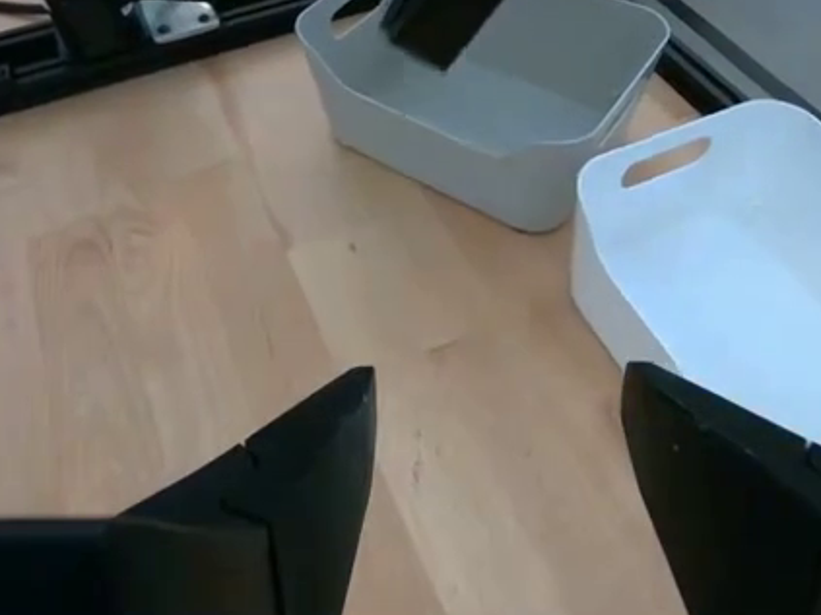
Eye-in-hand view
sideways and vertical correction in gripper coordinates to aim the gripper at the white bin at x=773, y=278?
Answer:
Right: 18.2 centimetres, down: 6.9 centimetres
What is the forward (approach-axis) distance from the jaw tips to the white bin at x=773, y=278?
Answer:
23.8 centimetres
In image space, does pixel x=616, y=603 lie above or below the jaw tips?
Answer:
Below
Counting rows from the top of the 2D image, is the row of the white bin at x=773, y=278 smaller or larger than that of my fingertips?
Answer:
Smaller
